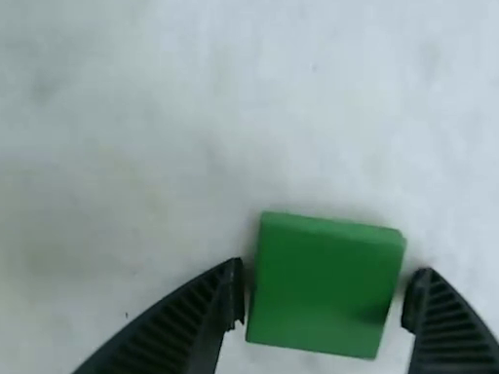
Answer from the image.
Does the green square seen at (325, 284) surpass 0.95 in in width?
Yes
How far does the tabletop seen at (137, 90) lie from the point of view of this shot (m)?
Looks like 0.107 m.
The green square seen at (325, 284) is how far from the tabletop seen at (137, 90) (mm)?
Looks like 68 mm.
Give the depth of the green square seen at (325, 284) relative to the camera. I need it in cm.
I'd say 11.4 cm.
